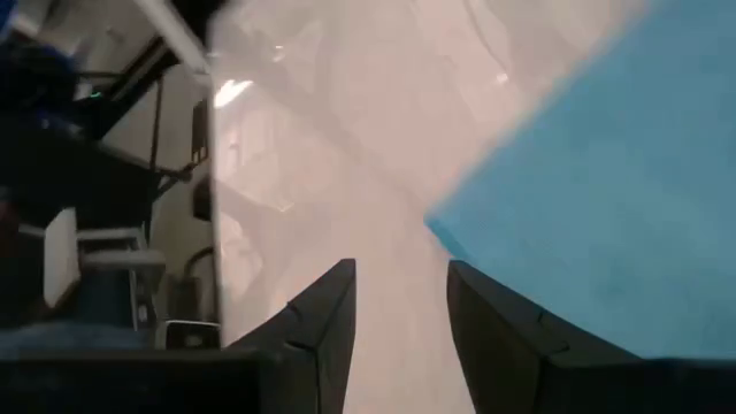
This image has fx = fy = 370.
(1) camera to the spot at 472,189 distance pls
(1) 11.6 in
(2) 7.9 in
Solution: 2
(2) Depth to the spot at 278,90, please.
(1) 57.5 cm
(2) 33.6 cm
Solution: 2
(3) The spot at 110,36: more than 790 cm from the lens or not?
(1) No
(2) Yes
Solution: 1
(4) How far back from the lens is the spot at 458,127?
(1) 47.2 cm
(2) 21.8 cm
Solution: 2
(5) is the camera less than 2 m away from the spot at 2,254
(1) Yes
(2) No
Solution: 1
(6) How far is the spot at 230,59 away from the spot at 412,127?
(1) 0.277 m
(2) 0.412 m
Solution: 1
